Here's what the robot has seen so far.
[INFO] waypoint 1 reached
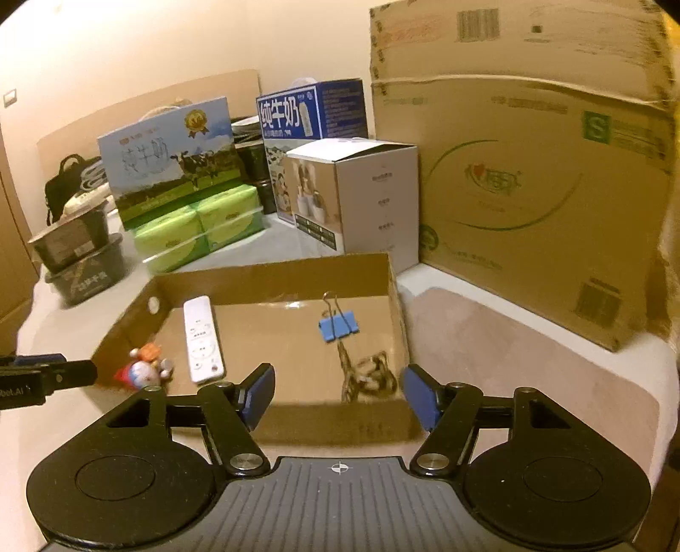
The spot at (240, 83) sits 149.2 centimeters from the camera.
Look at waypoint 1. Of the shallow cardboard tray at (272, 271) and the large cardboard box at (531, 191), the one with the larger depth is the shallow cardboard tray.
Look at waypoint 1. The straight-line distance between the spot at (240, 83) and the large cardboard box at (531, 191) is 182.4 centimeters.
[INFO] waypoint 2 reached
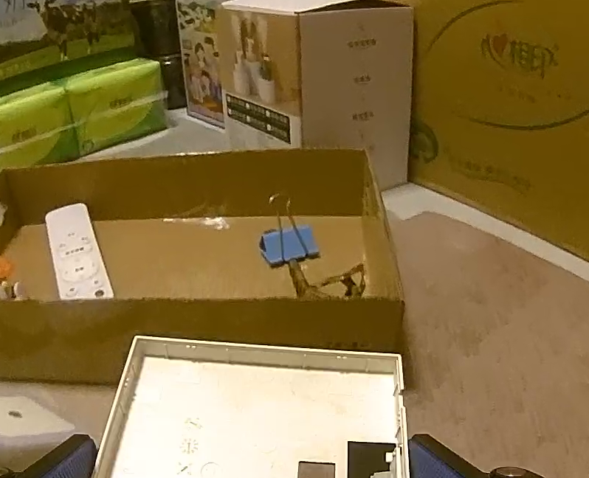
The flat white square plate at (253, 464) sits 13.2 centimeters from the camera.
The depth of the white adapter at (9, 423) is 22.6 centimeters.
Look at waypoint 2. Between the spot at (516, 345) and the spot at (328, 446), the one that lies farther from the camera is the spot at (516, 345).
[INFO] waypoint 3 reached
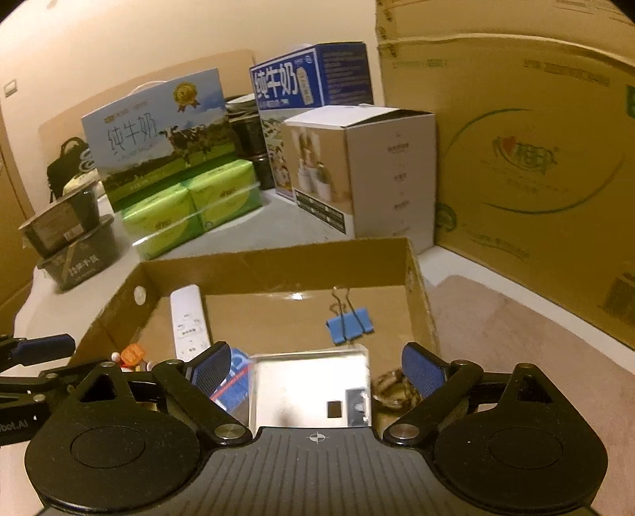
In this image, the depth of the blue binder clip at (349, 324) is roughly 27.7 centimeters.
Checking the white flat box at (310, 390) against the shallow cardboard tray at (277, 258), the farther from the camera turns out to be the shallow cardboard tray.
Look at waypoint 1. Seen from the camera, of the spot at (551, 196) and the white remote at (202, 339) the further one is the white remote at (202, 339).
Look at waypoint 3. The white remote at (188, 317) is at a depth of 30.7 centimeters.
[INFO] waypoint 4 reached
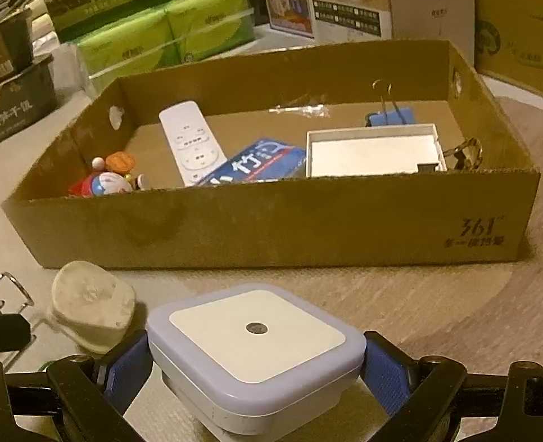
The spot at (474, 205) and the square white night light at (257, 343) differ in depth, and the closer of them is the square white night light at (257, 343).
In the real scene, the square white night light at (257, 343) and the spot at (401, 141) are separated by 19.6 centimeters, point to point.
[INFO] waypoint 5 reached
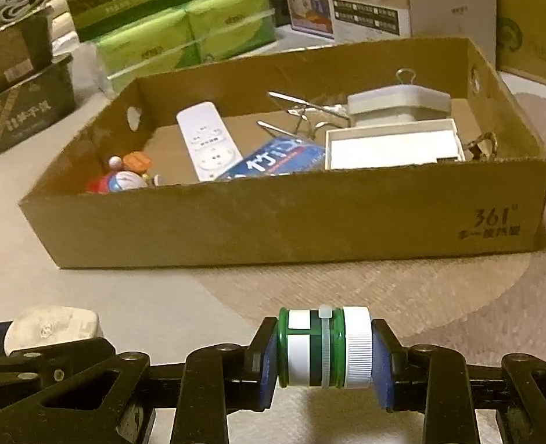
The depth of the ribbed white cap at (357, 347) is 11.8 centimeters.
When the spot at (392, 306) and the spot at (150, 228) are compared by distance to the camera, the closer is the spot at (392, 306).
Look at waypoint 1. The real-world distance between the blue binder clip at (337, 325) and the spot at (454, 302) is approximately 15.3 centimeters.
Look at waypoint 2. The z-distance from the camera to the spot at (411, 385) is 30.9 centimeters.
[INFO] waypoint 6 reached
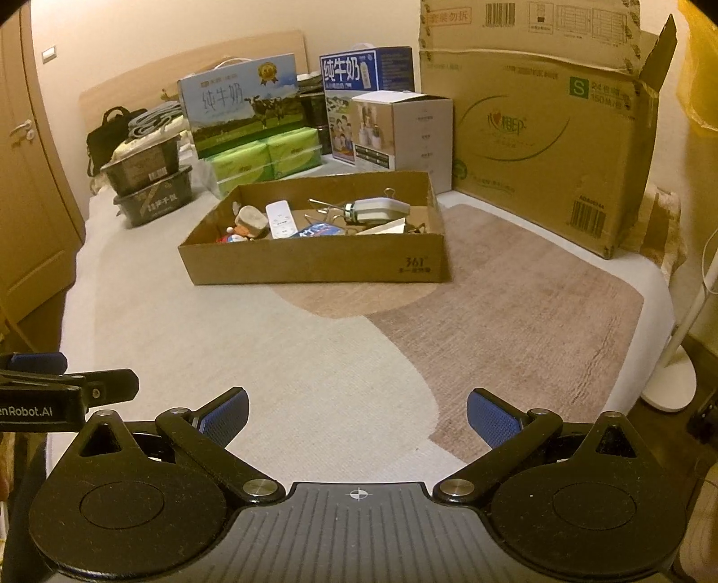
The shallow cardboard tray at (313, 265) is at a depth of 38.9 centimeters.
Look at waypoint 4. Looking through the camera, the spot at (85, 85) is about 55.8 centimeters away.
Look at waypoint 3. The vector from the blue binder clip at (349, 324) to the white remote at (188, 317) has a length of 17.7 centimeters.
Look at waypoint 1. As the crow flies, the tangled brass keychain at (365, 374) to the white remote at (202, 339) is 19.7 centimeters.
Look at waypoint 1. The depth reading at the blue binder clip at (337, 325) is 35.5 centimeters.
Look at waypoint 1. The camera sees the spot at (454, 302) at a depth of 38.5 centimeters.
